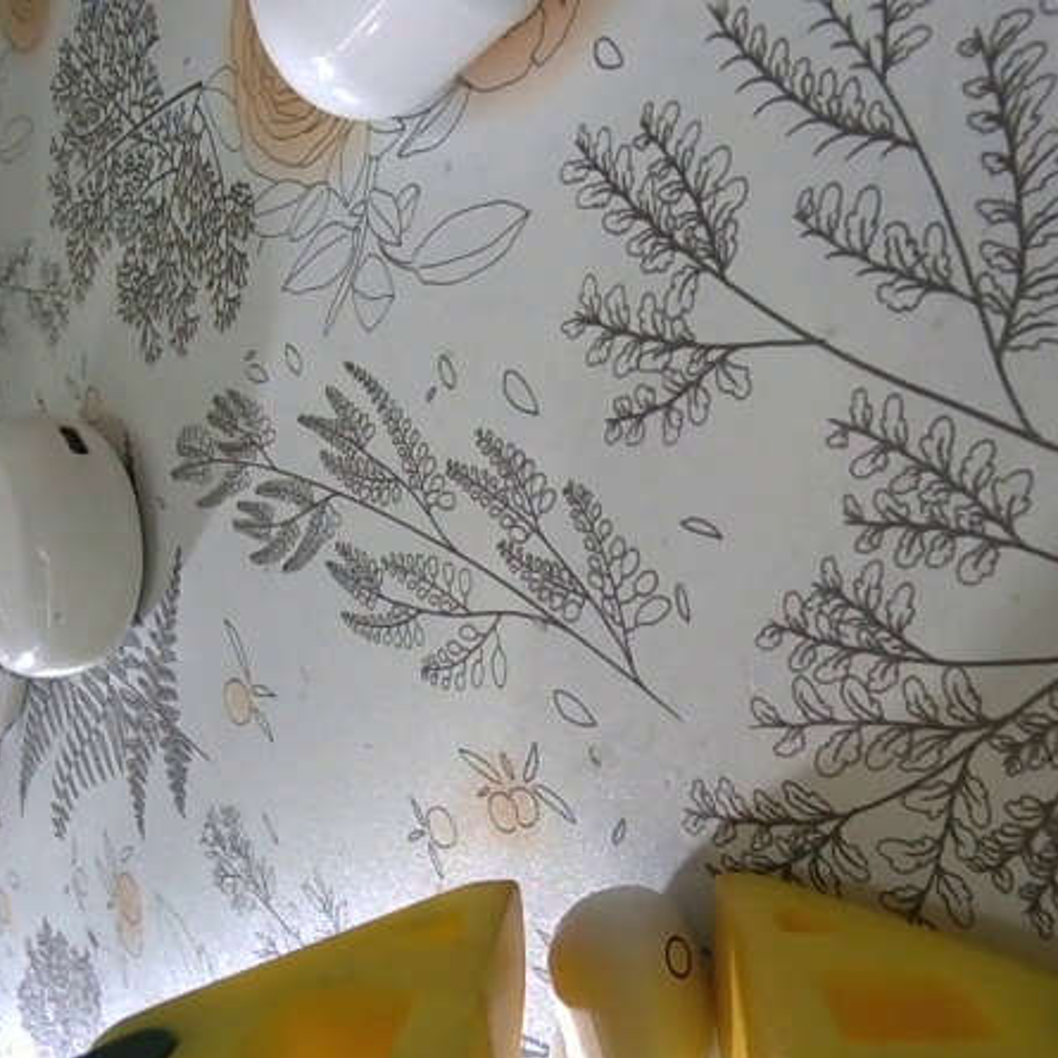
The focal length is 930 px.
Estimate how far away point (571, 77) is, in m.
0.100
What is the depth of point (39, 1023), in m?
0.229
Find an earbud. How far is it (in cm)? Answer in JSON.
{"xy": [626, 1023], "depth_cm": 8.8}
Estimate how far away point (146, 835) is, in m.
0.182
